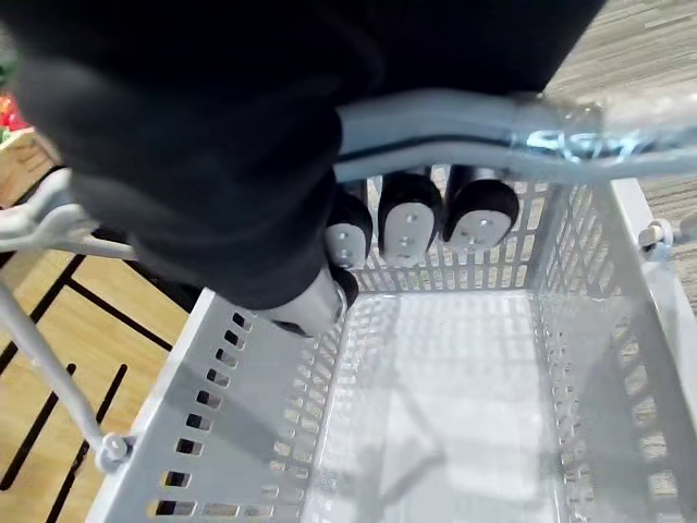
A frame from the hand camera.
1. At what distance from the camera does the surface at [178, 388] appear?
19.4 centimetres
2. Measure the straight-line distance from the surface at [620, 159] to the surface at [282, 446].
29.5 centimetres
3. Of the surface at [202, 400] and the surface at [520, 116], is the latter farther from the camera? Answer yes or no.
no
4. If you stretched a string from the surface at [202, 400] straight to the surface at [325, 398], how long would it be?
16.3 centimetres
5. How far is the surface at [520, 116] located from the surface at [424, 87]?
1.9 centimetres
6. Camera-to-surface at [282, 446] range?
28.2 centimetres
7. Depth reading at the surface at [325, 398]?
34.6 centimetres
